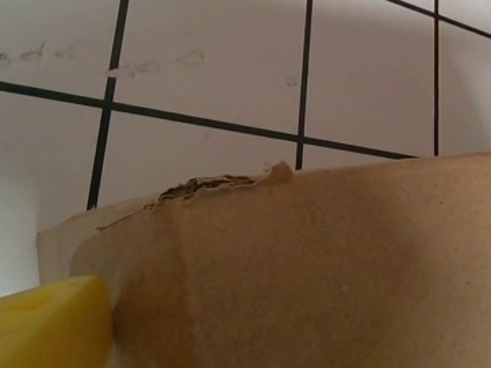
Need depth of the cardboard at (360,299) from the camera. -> roughly 9.3 centimetres
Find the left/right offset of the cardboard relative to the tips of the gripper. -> right 0.6 centimetres
